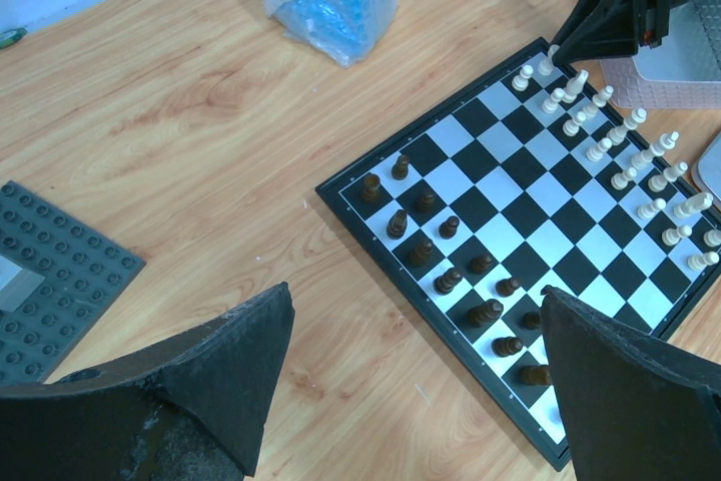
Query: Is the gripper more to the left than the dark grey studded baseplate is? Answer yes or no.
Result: no
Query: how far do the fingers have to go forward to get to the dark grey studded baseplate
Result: 13.9 centimeters
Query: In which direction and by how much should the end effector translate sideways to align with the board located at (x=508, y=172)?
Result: right: 8.7 centimeters
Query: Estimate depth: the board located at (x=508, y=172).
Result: 42.7 centimeters
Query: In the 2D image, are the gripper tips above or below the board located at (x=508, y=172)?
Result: below
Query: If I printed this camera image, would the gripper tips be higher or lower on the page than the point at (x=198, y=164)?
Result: lower
